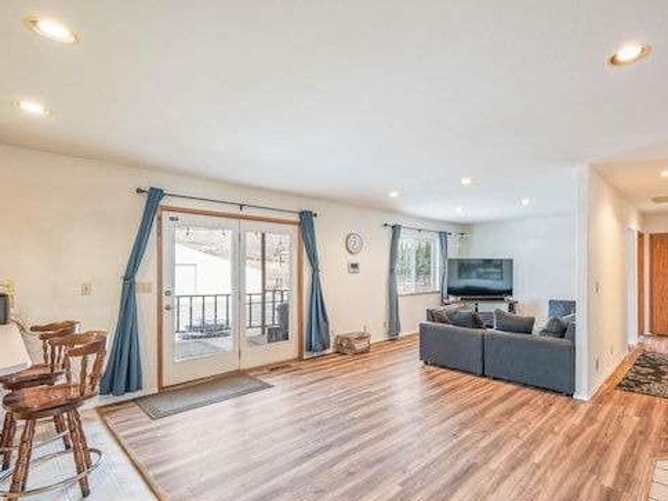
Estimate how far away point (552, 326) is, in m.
4.33
